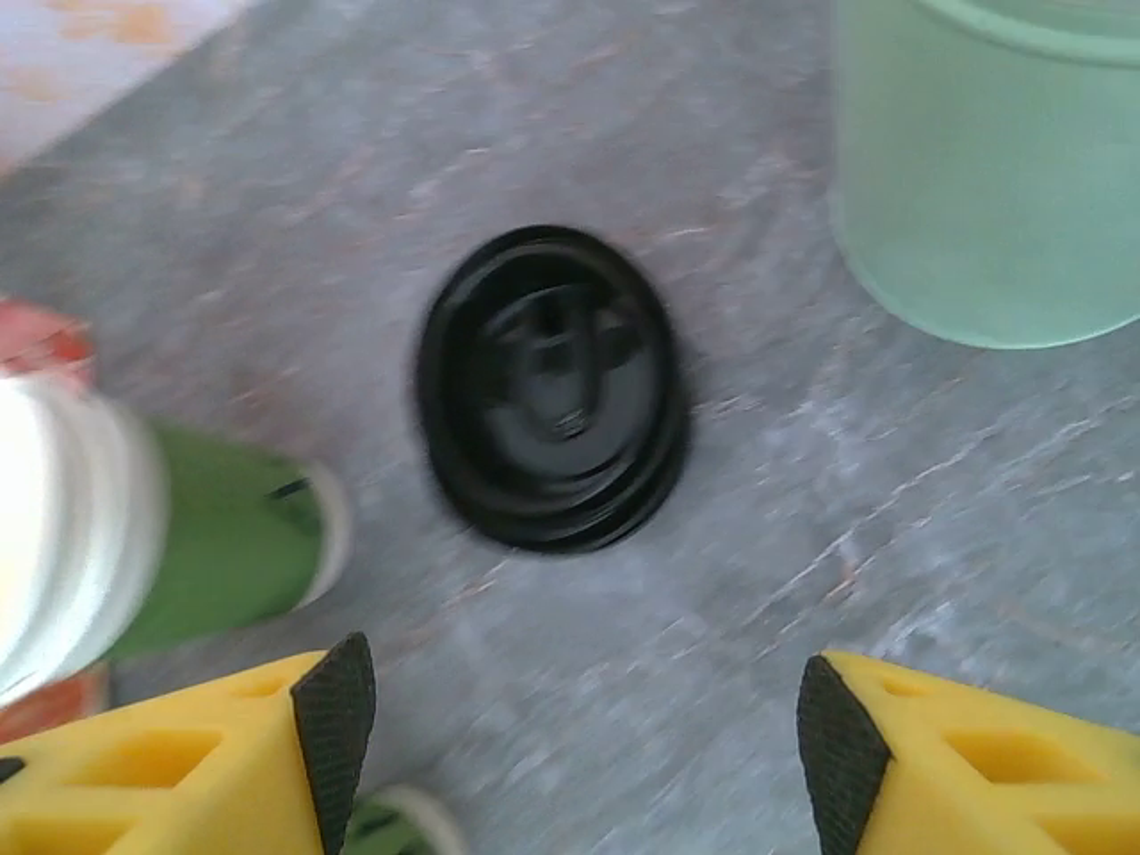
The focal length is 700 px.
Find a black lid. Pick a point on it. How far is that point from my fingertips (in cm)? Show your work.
Where the fingertips would meet: at (580, 683), depth ≈ 9.3 cm
Black lid: at (547, 373), depth ≈ 22.1 cm
Ahead = object depth - fingertip depth = 22.1 - 9.3 = 12.8 cm
Right of the fingertips ≈ -1.0 cm
Down from the fingertips ≈ -5.1 cm
Straight-line distance = sqrt(ahead^2 + right^2 + down^2) = sqrt(12.8^2 + (-1.0)^2 + (-5.1)^2) = 13.8 cm
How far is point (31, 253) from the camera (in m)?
0.388
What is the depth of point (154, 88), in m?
0.371
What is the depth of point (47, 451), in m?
0.166
